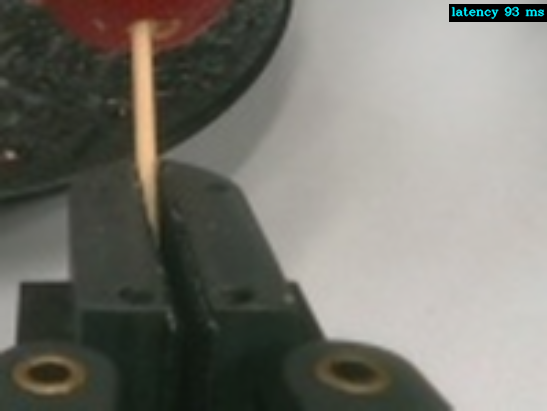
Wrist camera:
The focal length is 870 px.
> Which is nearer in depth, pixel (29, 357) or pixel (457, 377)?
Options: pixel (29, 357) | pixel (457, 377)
pixel (29, 357)
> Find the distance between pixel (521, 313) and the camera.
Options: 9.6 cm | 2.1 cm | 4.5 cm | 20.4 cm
20.4 cm
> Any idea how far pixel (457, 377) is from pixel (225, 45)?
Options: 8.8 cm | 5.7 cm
8.8 cm
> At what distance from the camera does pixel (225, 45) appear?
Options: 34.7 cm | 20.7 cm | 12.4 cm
20.7 cm
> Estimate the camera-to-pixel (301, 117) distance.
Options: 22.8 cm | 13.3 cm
22.8 cm
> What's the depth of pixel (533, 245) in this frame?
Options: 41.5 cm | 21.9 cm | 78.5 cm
21.9 cm
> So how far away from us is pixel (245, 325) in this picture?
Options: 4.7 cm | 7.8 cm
7.8 cm
